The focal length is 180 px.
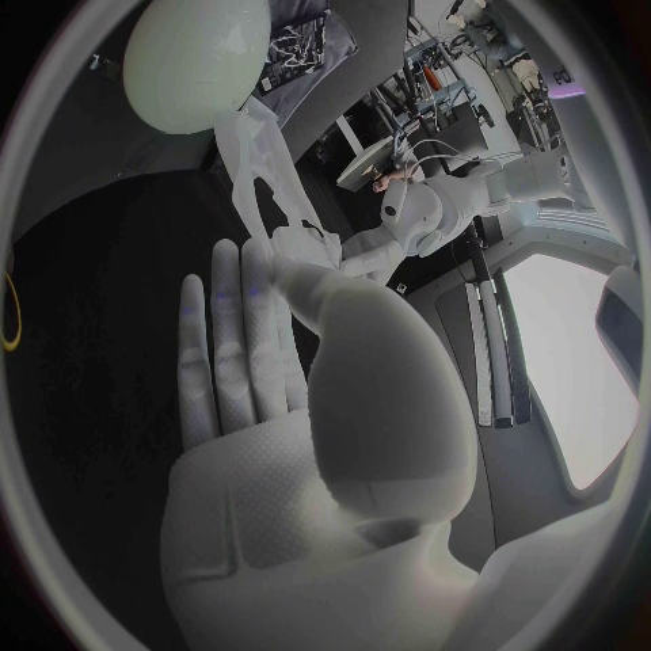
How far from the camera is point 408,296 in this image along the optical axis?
101.44 inches

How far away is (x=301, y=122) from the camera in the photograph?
17.48 inches

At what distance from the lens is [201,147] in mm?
273

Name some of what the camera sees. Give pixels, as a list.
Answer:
- balloon (194, 61)
- mask (259, 168)

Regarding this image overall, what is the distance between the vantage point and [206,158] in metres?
0.306

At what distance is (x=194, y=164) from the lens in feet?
0.987
